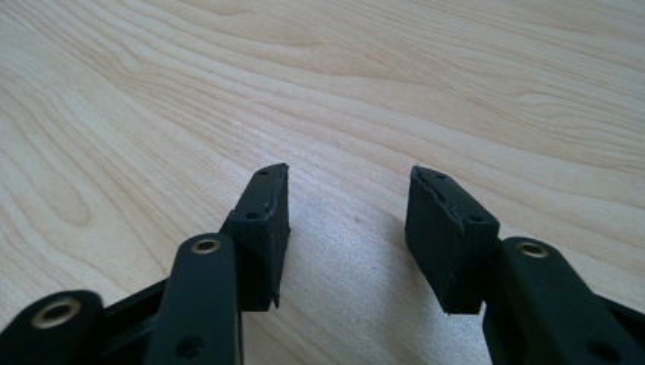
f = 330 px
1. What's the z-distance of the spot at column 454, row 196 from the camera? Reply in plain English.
From where the picture was taken, the spot at column 454, row 196 is about 77 mm away.
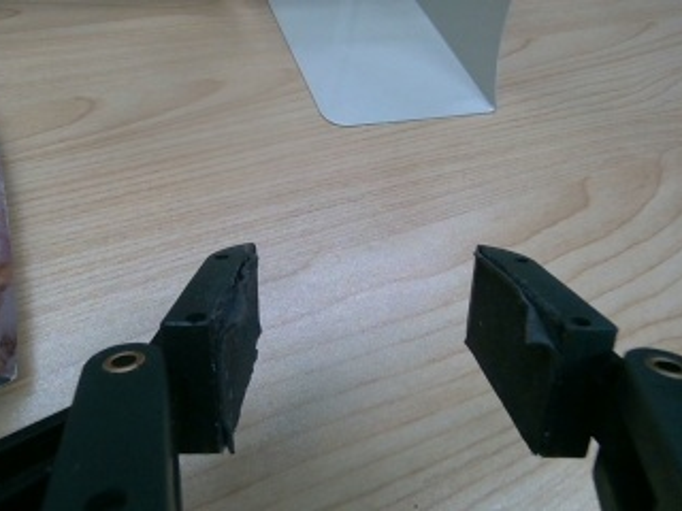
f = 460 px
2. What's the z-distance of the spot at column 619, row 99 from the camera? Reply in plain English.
From where the picture was taken, the spot at column 619, row 99 is about 251 mm away.
